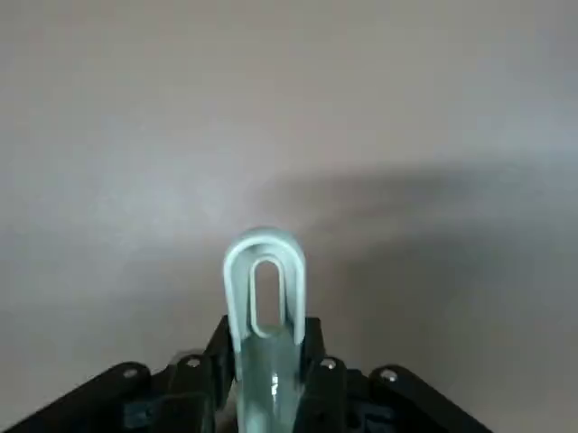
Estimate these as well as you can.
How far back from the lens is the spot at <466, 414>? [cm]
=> The camera is 8.5 centimetres from the spot at <466, 414>.
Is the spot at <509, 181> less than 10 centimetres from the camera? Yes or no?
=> No.
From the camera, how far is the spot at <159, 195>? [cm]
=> The camera is 26.5 centimetres from the spot at <159, 195>.
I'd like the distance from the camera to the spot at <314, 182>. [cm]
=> Roughly 26.3 centimetres.
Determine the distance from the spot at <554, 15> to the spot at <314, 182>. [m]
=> ~0.212 metres
